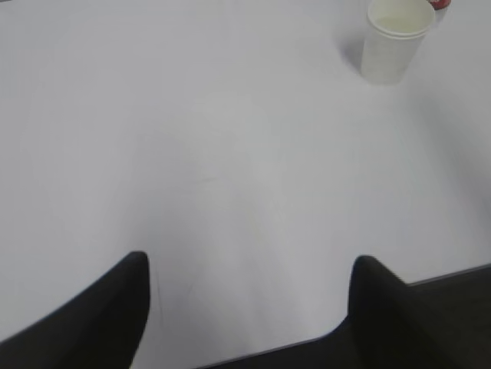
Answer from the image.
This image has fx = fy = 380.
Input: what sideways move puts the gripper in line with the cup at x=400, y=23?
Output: Right: 16.0 centimetres
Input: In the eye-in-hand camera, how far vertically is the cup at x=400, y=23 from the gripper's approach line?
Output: Up: 8.1 centimetres
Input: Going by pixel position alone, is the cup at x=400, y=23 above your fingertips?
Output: Yes
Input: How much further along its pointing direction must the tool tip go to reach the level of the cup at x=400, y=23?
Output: 34.1 centimetres
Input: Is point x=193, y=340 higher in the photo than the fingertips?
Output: No
